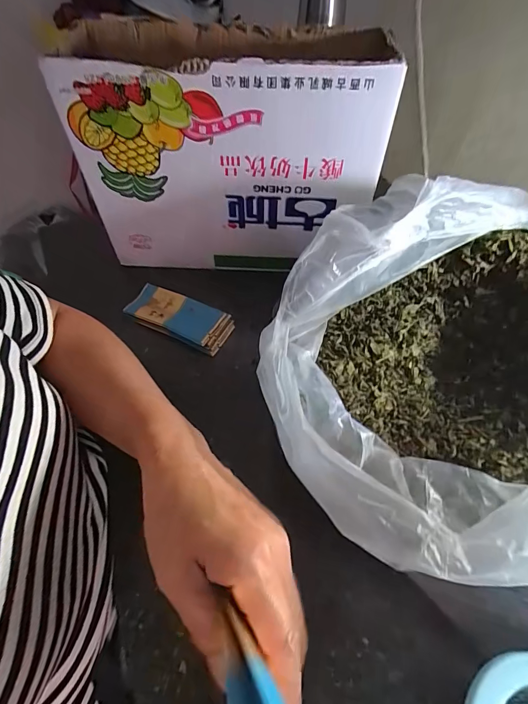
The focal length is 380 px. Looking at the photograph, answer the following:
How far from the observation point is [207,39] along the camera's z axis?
0.417 meters

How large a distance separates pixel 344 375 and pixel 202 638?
203mm

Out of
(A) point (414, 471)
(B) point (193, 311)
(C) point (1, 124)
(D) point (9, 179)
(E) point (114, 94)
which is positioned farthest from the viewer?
(D) point (9, 179)

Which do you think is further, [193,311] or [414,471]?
[193,311]

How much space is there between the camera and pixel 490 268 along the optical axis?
355 mm

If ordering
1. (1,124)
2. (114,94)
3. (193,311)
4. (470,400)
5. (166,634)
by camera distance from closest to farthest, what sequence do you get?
(166,634) < (470,400) < (114,94) < (193,311) < (1,124)

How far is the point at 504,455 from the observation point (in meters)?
0.264

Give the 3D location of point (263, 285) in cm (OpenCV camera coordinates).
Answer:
(0.0, -10.2, 57.4)

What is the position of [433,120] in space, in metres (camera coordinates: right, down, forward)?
(0.247, -0.337, 0.548)

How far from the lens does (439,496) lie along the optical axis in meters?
0.246

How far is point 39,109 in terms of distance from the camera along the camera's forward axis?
1006mm

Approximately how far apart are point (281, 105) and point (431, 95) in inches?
9.07

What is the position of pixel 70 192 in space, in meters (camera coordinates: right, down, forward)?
(-0.607, -0.500, 1.182)

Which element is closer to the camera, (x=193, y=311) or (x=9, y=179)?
(x=193, y=311)

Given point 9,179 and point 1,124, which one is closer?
point 1,124

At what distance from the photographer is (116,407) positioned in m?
0.282

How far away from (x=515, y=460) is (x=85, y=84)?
0.495m

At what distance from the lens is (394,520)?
21.2 centimetres

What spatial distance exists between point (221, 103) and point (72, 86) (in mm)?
147

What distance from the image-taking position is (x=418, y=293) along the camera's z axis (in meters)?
0.380

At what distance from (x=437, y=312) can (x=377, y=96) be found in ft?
0.745

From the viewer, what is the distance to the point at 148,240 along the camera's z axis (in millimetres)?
524

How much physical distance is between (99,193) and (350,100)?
313 millimetres
